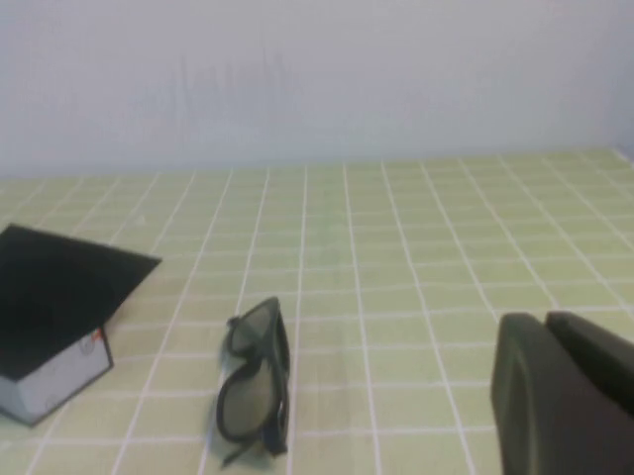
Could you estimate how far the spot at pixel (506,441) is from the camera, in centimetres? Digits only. 11.2
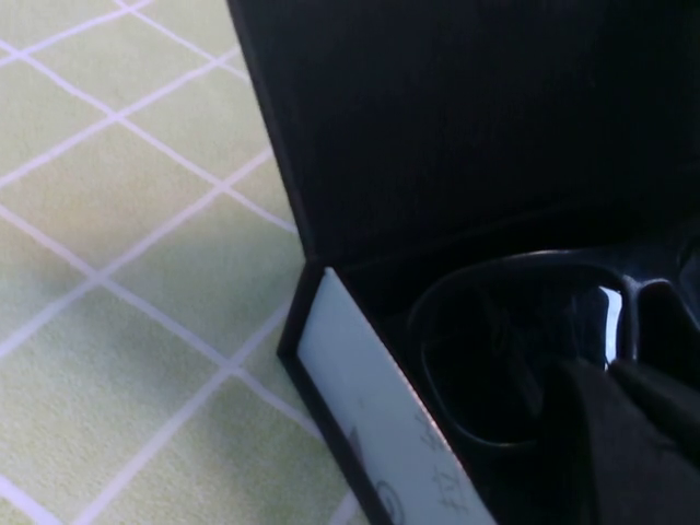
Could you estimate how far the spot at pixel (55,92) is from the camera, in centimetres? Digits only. 19.8
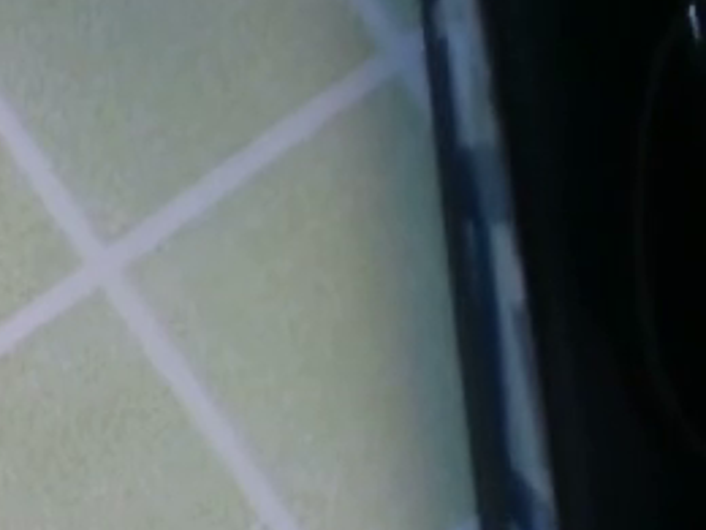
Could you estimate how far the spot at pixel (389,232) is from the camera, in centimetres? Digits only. 17.6
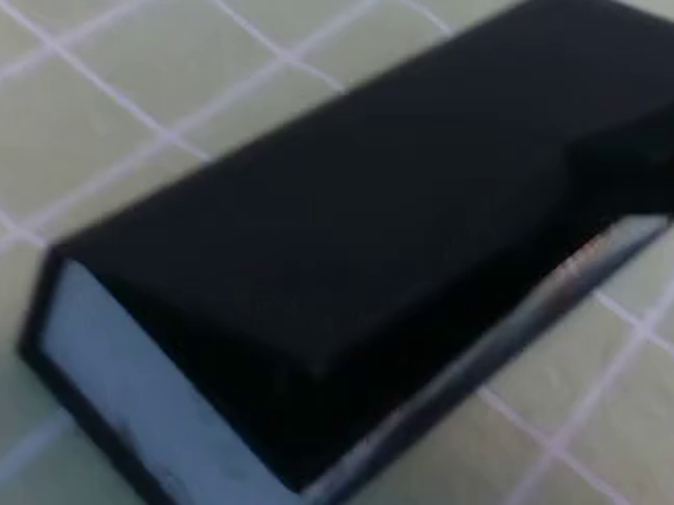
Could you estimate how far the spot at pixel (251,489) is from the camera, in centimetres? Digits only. 20.8
